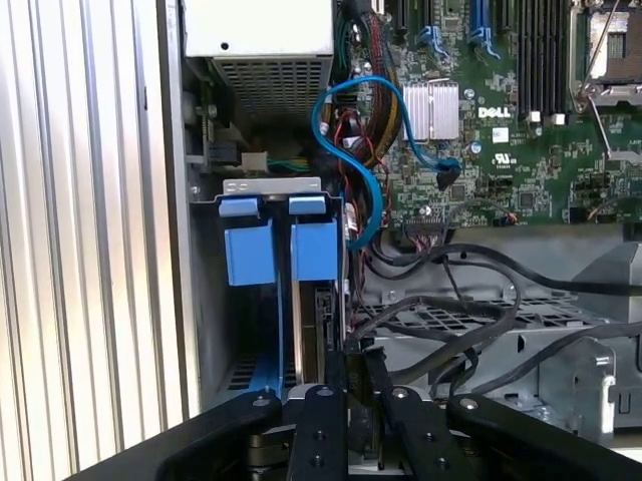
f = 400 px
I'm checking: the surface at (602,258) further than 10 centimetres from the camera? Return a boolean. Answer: True
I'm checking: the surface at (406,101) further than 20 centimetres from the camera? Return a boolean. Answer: True
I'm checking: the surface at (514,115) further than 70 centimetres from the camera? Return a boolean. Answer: False
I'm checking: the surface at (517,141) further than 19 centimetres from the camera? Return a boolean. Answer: True
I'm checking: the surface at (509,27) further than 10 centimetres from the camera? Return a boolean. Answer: True
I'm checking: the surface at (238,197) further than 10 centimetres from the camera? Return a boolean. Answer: True
